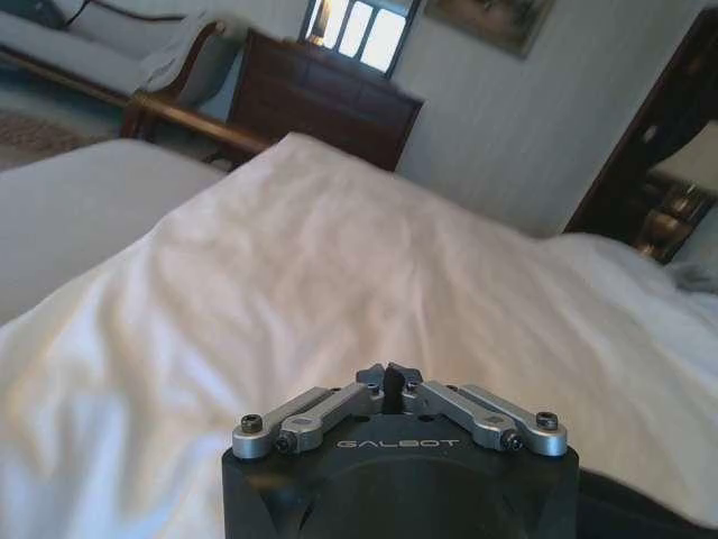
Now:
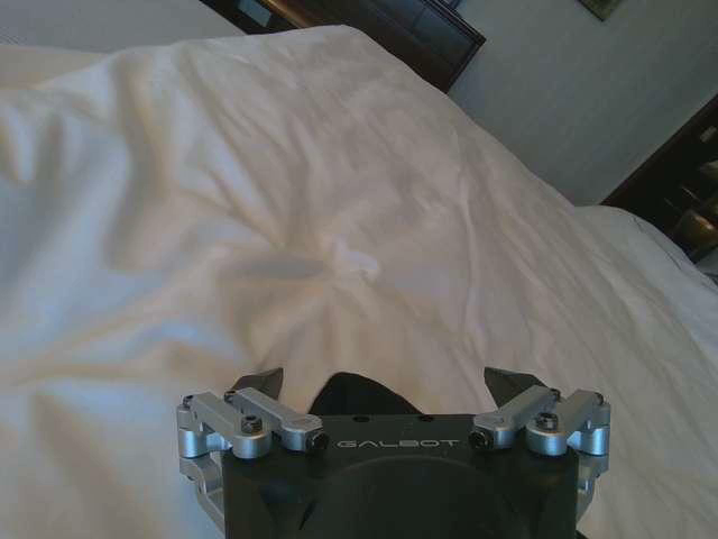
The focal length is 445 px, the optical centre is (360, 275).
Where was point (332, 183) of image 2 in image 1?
[294, 344]
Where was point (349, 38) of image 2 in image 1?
[295, 154]
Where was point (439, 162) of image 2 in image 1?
[392, 267]
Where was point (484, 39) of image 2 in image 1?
[422, 103]
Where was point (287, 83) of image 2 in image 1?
[243, 247]
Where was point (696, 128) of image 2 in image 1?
[637, 131]
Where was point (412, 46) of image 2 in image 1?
[359, 122]
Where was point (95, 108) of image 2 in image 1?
[92, 370]
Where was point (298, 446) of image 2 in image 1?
moved
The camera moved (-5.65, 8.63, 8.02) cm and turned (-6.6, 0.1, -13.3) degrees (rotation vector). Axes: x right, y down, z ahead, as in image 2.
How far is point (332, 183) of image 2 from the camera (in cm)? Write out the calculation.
Same point in image 1: (294, 344)
Lens distortion: small
With the camera's turn undone = (294, 344) rotated by (6.6, -0.1, 13.3) degrees = (286, 276)
Parallax in y = 276 - 183 = 93 px
Pixels from centre = 276 - 275 = 1 px
Depth = (focal length * move down - pixels from centre * move ahead) / parallax = (445 * 8.63 - 1 * 8.02) / 93 = (3840.35 - 8.02) / 93 = 3832.33 / 93 = 41.2 cm
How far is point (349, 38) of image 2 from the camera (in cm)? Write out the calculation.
Same point in image 1: (295, 154)
Lens distortion: small
With the camera's turn undone = (295, 154) rotated by (6.6, -0.1, 13.3) degrees = (328, 85)
Parallax in y = 85 - 38 = 47 px
Pixels from centre = 85 - 275 = -190 px
Depth = (focal length * move down - pixels from centre * move ahead) / parallax = (445 * 8.63 - (-190) * 8.02) / 47 = (3840.35 - (-1523.8)) / 47 = 5364.15 / 47 = 114.1 cm
